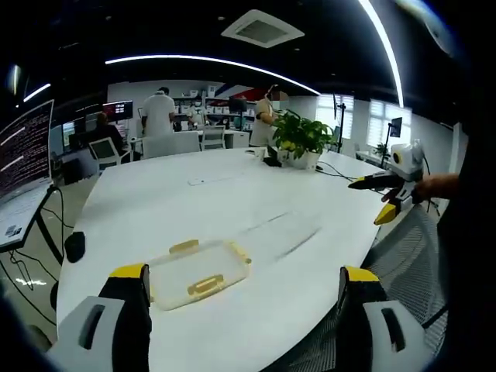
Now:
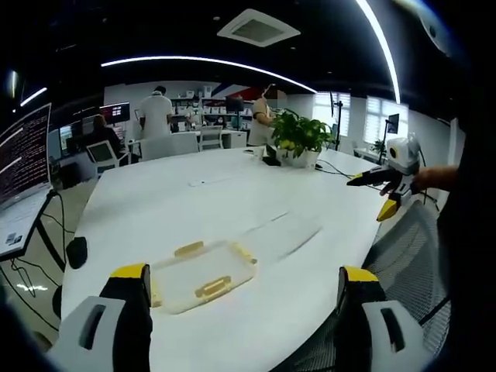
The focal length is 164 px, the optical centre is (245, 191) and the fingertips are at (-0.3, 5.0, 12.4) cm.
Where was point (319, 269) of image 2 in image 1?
[317, 269]
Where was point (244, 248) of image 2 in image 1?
[240, 248]
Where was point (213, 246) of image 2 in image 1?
[209, 245]
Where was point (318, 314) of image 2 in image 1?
[314, 315]
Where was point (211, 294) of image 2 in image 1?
[203, 292]
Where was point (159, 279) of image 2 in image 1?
[154, 275]
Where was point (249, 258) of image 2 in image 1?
[244, 258]
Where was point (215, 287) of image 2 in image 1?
[207, 285]
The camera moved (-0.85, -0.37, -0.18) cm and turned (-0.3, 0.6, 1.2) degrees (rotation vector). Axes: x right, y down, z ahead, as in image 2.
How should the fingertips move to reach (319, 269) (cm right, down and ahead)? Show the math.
In image 1: (317, 269)
Lens distortion: too large to triangulate
Depth by eye ≈ 26.7 cm
Right of the camera ≈ 14.3 cm
Down from the camera ≈ 15.0 cm
Offset = (right, down, depth) - fingertips = (14.3, 15.0, 26.7) - (-0.3, 5.0, 12.4) = (14.6, 10.0, 14.3) cm
If I closed now, would that point be between the fingertips? no
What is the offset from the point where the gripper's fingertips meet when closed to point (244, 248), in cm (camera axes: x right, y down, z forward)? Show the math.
In image 1: (240, 248)
Lens distortion: small
Without the rotation = (240, 248) rotated by (0.3, -0.6, -1.2) degrees = (239, 247)
Disparity in x = 239 - 244 = -5 px, too small to triangulate
Depth by eye ≈ 31.0 cm
Right of the camera ≈ -0.2 cm
Down from the camera ≈ 11.2 cm
Offset = (right, down, depth) - fingertips = (-0.2, 11.2, 31.0) - (-0.3, 5.0, 12.4) = (0.1, 6.2, 18.6) cm
If I closed now, would that point be between the fingertips? no
